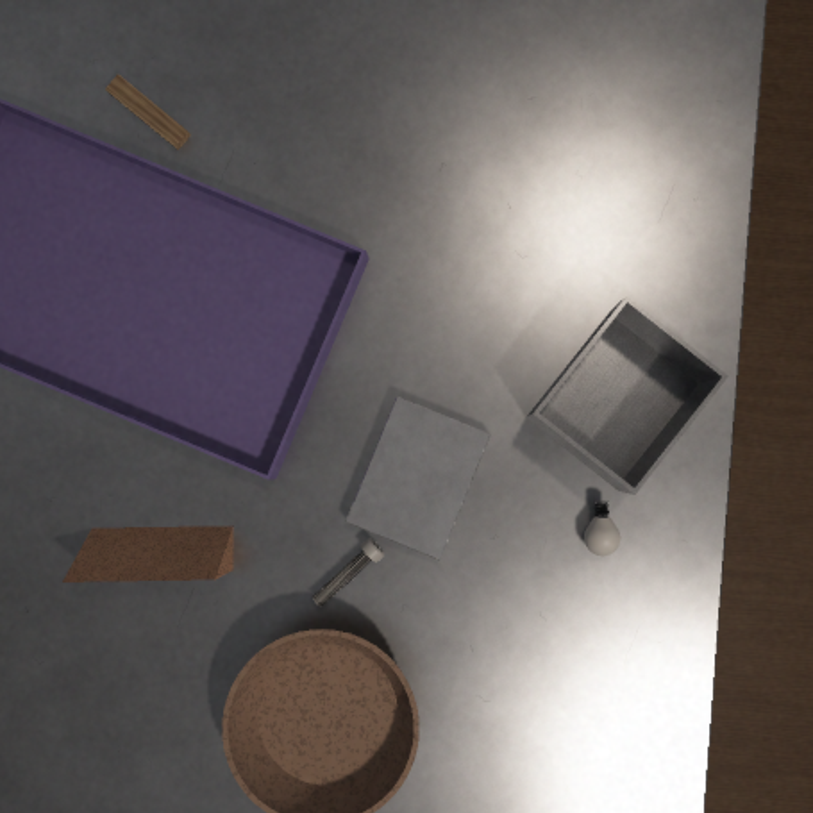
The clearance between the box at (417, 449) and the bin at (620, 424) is 3.1 cm.
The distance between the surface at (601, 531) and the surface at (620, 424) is 8.7 cm.
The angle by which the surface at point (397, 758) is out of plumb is 23 degrees.
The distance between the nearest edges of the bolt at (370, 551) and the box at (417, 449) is 0.5 cm.
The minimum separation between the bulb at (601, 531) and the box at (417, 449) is 9.3 cm.
